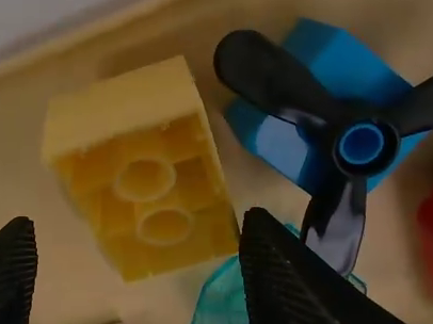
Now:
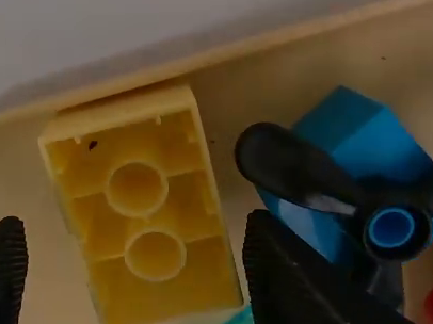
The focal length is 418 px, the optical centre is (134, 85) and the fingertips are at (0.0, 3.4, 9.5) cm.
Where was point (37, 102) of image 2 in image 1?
[24, 54]
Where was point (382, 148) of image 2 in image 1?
[359, 73]
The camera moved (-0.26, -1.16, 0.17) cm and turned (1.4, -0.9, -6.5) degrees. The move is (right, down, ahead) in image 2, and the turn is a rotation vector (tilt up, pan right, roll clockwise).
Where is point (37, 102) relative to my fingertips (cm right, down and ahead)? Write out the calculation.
In image 1: (24, 54)
Lens distortion: small
With the camera's turn undone = (24, 54) rotated by (-1.4, 0.9, 6.5) degrees = (35, 53)
Disparity in y = 53 - 102 = -49 px
Pixels from centre = 53 - 85 = -32 px
Depth = (focal length * move down - pixels from centre * move ahead) / disparity = (418 * (-1.16) - (-32) * 0.17) / (-49) = (-484.88 - (-5.44)) / (-49) = -479.44 / (-49) = 9.8 cm
Right of the camera = (x - centre x) * depth / focal length = (37 - 134) * 9.8 / 418 = -2.3 cm
Down from the camera = (y - centre y) * depth / focal length = (102 - 85) * 9.8 / 418 = 0.4 cm
Offset = (right, down, depth) - fingertips = (-2.3, 0.4, 9.8) - (0.0, 3.4, 9.5) = (-2.3, -3.0, 0.3) cm
Between the fingers? no
